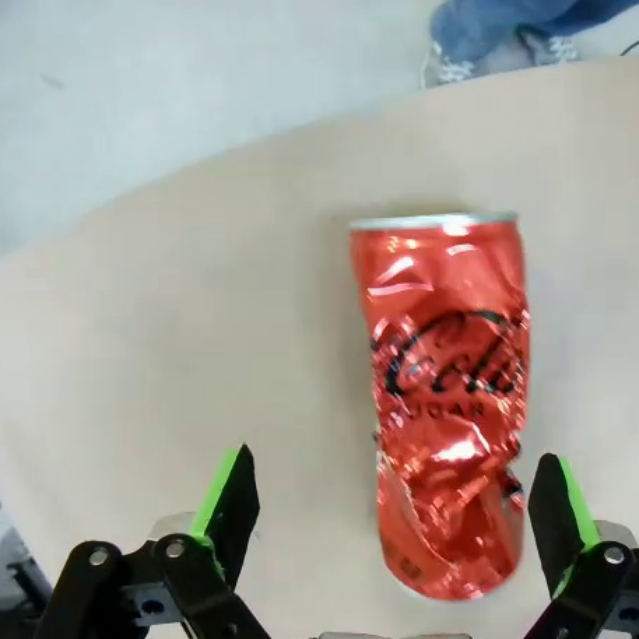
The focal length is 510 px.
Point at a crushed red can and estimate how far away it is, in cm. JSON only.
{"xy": [441, 278], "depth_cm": 13.2}
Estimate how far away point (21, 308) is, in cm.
17.8
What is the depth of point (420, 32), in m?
0.967
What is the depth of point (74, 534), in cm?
20.6
